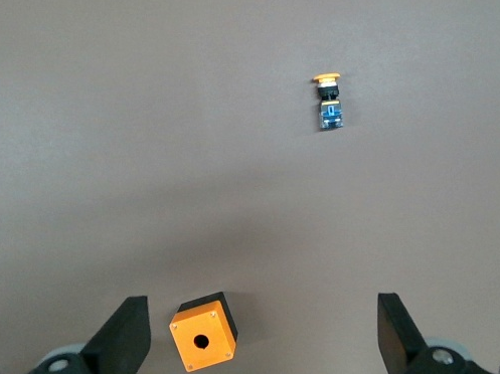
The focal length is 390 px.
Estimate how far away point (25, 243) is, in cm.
59.6
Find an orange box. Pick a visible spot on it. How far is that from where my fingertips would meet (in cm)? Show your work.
Where the fingertips would meet: pixel (263, 302), depth ≈ 16.4 cm
Orange box: pixel (202, 327), depth ≈ 55.0 cm
Forward = object depth - fingertip depth = 55.0 - 16.4 = 38.6 cm
Right of the fingertips ≈ -11.2 cm
Down from the fingertips ≈ 17.7 cm
Distance = √(forward² + right² + down²) = √(38.6² + (-11.2)² + 17.7²) = 43.9 cm
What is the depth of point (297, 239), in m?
0.599
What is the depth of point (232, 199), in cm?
59.1
